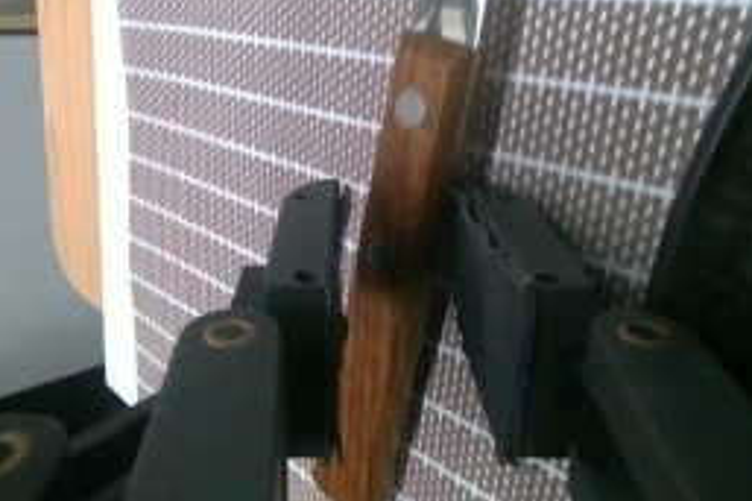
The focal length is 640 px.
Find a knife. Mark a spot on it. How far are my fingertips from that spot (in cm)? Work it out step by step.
Where the fingertips would meet: at (391, 241), depth ≈ 11.4 cm
Knife: at (393, 300), depth ≈ 9.7 cm
Forward = object depth − fingertip depth = 9.7 − 11.4 = -1.7 cm
Right of the fingertips ≈ -0.1 cm
Down from the fingertips ≈ 0.8 cm
Total distance = √(forward² + right² + down²) = √((-1.7)² + (-0.1)² + 0.8²) = 1.9 cm
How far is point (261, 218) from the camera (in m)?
0.15
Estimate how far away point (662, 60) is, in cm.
8.4
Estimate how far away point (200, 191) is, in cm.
16.6
